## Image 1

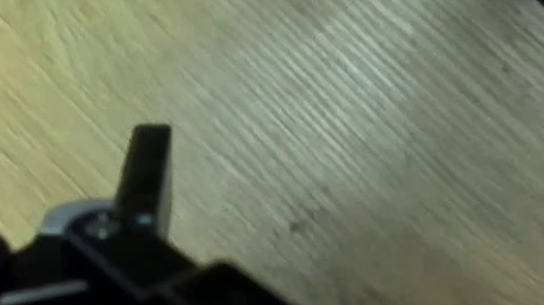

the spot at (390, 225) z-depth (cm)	29.2
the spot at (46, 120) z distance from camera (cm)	29.8
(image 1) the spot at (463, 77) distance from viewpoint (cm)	30.0
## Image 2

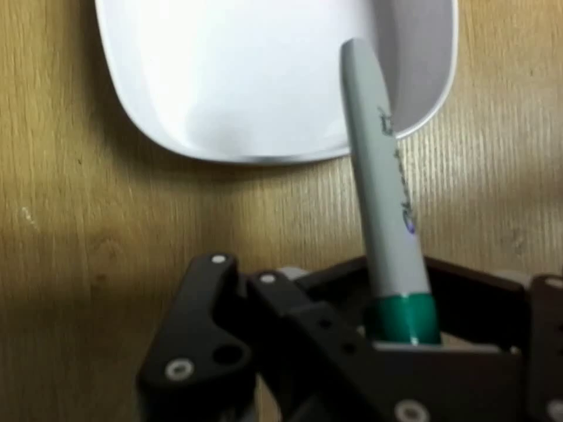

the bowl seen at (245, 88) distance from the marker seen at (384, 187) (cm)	16.2
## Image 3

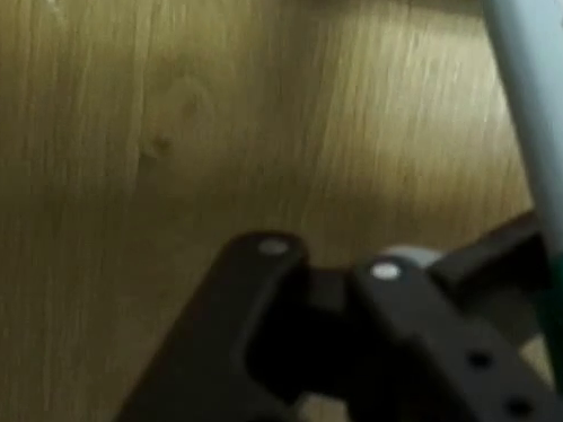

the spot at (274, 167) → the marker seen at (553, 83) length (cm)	12.7
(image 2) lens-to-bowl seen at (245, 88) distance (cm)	27.1
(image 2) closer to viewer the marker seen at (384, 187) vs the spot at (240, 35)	marker seen at (384, 187)
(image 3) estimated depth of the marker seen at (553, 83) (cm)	13.9
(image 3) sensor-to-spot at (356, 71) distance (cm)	24.9
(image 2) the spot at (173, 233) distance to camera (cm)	26.1
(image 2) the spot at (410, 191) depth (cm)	27.6
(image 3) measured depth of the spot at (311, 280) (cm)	13.2
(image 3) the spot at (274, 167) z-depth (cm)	25.5
